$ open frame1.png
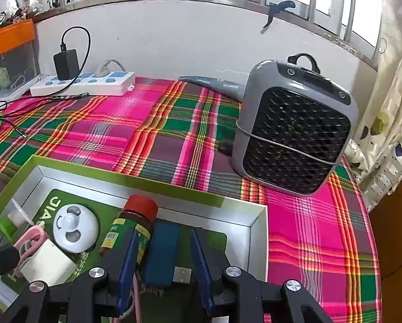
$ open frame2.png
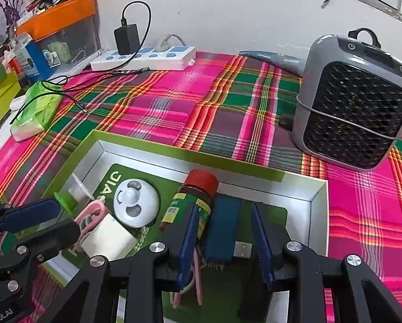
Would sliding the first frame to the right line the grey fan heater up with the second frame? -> yes
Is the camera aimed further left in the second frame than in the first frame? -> yes
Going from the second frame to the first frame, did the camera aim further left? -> no
